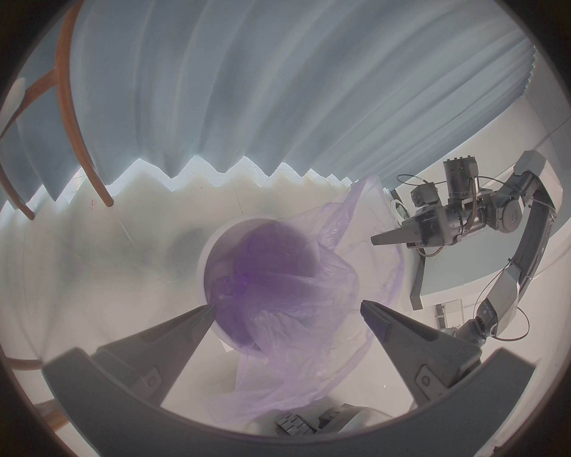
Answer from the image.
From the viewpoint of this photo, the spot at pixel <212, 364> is 28 centimeters away.
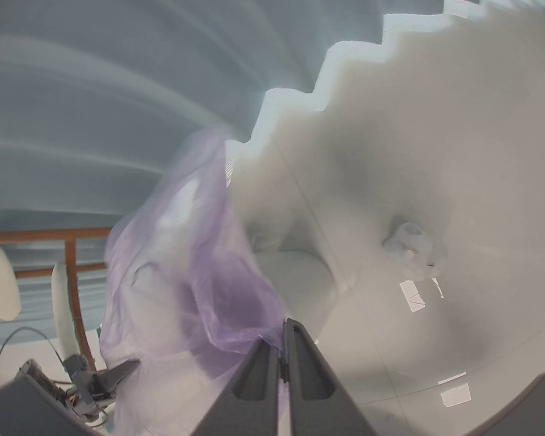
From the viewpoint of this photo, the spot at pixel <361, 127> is 35 centimeters away.
